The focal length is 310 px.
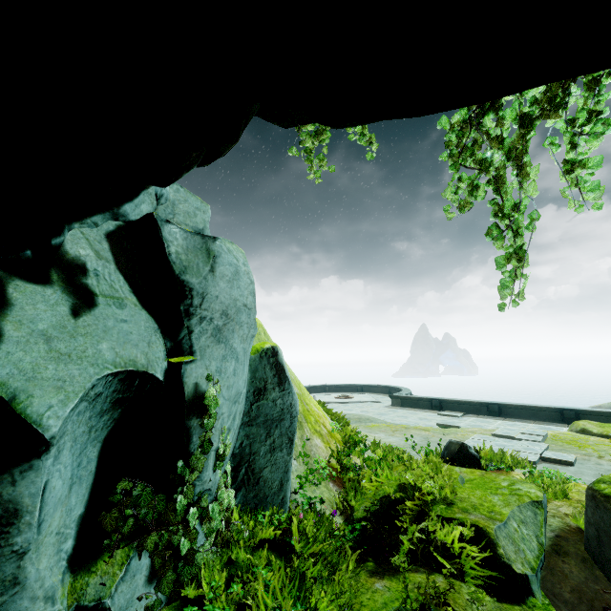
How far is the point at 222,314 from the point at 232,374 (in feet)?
2.87

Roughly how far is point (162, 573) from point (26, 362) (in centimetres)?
250

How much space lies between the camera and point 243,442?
4801mm

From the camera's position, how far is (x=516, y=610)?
3523mm

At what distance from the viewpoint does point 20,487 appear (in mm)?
2252

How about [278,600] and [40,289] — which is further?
[278,600]

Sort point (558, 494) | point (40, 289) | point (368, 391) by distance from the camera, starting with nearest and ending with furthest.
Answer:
point (40, 289)
point (558, 494)
point (368, 391)

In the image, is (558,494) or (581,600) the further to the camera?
(558,494)

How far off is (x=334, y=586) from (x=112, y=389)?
10.6 feet

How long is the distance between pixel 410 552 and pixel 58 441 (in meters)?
4.70

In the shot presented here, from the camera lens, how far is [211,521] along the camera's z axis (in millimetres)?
3670

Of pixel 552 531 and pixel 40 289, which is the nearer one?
pixel 40 289

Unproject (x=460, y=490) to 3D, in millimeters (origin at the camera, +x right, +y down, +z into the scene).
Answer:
(2525, 3007, 4973)

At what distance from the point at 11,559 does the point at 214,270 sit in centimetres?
324

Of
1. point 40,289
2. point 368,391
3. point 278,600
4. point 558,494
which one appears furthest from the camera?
point 368,391

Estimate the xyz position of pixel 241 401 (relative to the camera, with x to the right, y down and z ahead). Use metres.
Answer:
(-0.98, 1.46, 4.66)

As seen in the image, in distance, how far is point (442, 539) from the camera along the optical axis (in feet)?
11.8

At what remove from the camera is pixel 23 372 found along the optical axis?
2307 millimetres

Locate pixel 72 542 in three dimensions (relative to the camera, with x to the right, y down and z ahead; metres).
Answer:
(-2.11, 2.14, 2.76)

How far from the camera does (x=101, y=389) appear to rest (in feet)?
9.53

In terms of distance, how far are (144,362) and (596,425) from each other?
17830 mm

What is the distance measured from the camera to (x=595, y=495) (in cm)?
377

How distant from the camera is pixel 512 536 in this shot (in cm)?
414
